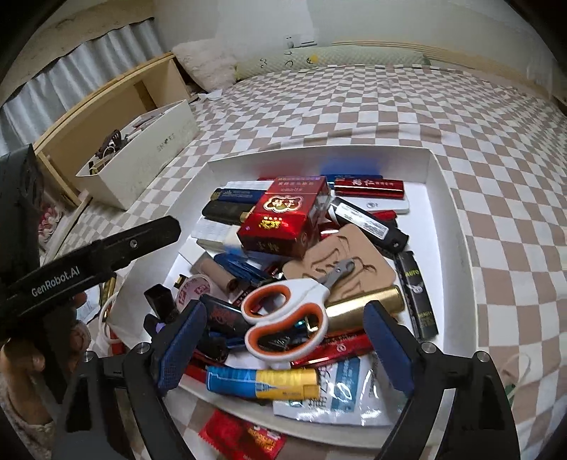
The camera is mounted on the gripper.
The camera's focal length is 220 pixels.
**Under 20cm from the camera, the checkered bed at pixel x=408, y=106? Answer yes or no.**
No

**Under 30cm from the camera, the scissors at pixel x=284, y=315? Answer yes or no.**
Yes

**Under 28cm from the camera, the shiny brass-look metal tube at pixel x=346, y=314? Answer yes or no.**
Yes

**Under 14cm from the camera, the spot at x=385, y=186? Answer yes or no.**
No

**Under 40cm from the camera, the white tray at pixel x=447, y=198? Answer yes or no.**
Yes

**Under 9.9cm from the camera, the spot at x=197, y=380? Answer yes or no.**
No

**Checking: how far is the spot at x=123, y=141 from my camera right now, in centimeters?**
Looks like 38.2cm.

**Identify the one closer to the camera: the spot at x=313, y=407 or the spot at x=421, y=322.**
I'd say the spot at x=313, y=407.

